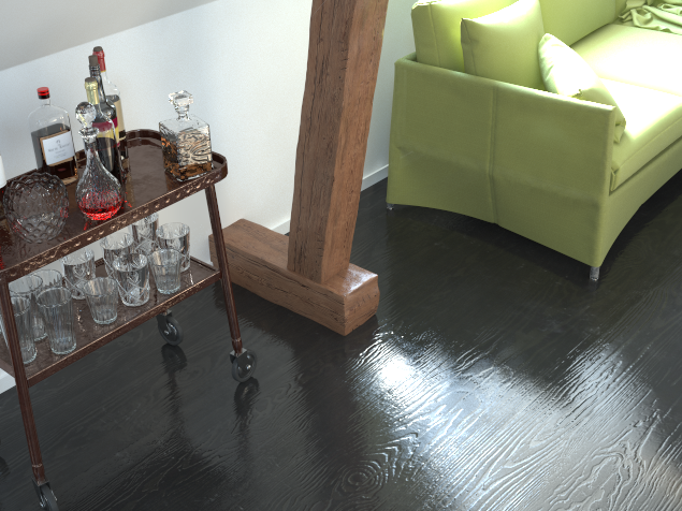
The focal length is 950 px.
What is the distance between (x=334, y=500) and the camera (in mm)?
2434

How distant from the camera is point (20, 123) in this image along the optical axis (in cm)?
259

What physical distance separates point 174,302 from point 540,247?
1550mm

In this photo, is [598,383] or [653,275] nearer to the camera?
[598,383]

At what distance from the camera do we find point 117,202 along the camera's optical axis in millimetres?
2235

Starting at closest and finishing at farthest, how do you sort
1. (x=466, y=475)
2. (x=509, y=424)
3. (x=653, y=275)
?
(x=466, y=475) < (x=509, y=424) < (x=653, y=275)

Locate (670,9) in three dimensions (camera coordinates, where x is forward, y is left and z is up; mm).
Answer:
(4354, -1447, 1085)

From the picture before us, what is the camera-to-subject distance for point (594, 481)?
2.50m

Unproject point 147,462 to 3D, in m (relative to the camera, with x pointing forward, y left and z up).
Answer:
(2.56, 0.53, -0.57)

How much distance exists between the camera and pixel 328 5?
2565mm

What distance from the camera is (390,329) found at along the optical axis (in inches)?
122

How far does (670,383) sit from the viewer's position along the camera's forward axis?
9.32ft

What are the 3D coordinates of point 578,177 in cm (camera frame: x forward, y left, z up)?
(323, -78, 26)

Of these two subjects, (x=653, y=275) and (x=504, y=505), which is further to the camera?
(x=653, y=275)

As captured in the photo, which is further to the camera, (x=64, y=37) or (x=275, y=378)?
(x=275, y=378)

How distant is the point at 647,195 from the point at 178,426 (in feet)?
6.54

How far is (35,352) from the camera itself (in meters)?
2.30

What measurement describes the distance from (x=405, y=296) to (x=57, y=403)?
1204mm

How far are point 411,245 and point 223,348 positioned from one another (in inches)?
35.6

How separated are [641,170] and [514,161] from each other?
1.45 ft

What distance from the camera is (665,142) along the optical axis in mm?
3443

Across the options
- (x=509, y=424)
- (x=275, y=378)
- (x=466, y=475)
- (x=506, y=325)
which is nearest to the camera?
(x=466, y=475)

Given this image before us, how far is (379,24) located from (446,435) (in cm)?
115
